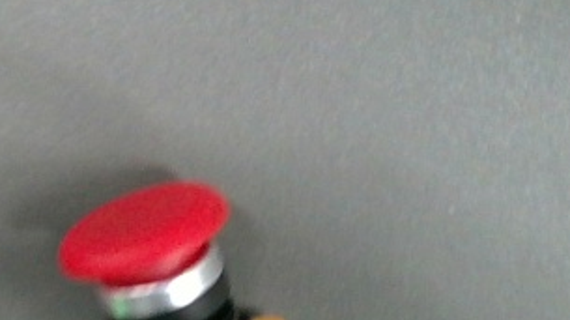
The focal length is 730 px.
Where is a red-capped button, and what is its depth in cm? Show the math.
Location: (156, 229)
Endpoints: (61, 262), (229, 211)
Size in pixels = sqrt((229 - 61)**2 + (262 - 211)**2) = 176 px
True size ~ 3.8 cm
Depth = focal length * true size / size in pixels = 730 * 3.8 / 176 = 15.8 cm
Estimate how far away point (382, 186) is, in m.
0.17
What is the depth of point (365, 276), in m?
0.18
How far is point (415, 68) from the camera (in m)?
0.17
